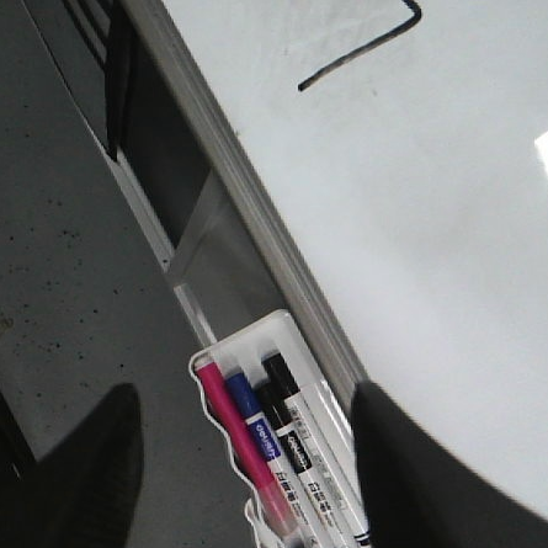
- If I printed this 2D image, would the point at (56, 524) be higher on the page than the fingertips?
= no
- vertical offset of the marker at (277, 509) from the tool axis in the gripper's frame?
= down 233 mm
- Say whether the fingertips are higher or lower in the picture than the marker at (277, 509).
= higher
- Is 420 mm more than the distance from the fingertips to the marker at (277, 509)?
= yes
